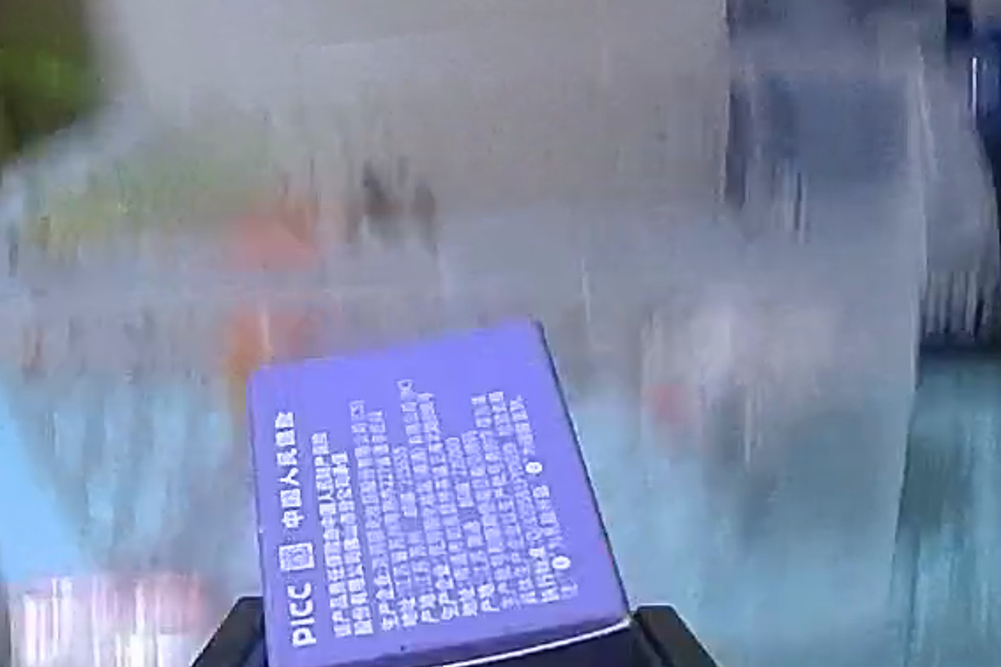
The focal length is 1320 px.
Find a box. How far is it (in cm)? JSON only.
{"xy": [447, 611], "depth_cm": 12.2}
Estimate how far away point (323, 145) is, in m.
0.49
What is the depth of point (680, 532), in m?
0.32
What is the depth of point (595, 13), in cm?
112.4
